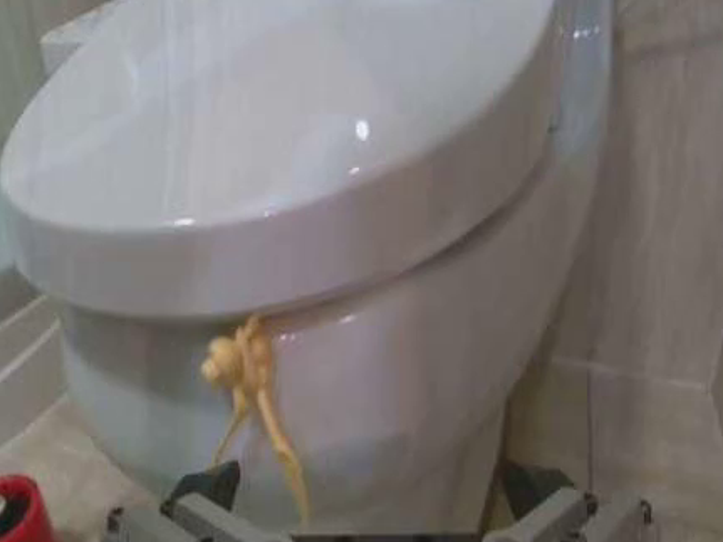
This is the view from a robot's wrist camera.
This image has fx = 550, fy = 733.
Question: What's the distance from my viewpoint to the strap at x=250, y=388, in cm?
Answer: I'd estimate 24.8 centimetres.

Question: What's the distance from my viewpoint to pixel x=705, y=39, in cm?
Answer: Somewhere near 72.3 centimetres.

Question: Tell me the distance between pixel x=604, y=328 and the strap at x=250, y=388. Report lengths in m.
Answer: Just about 0.765 metres.

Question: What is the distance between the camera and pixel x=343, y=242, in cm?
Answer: 25.5 centimetres from the camera.

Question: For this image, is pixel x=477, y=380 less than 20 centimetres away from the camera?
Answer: nope

